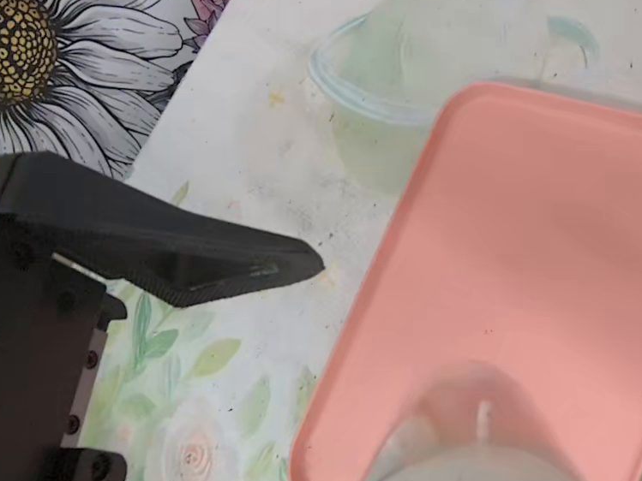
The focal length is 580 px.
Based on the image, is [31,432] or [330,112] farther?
[330,112]

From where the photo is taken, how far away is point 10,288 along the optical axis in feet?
0.62

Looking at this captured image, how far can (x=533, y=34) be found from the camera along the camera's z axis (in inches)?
16.13

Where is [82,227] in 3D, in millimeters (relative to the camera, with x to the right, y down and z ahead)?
(-60, -3, 178)

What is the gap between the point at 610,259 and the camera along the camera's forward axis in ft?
1.05

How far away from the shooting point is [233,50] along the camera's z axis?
65.4 centimetres

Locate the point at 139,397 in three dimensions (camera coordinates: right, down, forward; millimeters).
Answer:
(-151, 131, 578)

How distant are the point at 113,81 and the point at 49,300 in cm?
54.3

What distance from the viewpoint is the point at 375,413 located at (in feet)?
1.32

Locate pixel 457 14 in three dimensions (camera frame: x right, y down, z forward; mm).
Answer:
(114, -175, 466)

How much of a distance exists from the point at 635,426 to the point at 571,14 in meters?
0.28

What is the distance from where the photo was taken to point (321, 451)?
0.42 metres

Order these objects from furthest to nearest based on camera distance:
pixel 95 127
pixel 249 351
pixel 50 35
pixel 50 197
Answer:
pixel 95 127
pixel 50 35
pixel 249 351
pixel 50 197

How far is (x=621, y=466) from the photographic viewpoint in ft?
0.93

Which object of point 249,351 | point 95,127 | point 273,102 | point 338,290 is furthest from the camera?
point 95,127

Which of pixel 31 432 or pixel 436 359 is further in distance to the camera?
pixel 436 359

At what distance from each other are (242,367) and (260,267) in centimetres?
33.3

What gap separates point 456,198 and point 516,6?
0.509 ft

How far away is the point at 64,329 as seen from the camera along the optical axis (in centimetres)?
20.5

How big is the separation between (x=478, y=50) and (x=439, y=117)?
0.208 feet

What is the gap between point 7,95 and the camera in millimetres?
652

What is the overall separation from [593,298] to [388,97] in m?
0.24

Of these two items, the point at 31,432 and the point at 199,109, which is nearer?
the point at 31,432
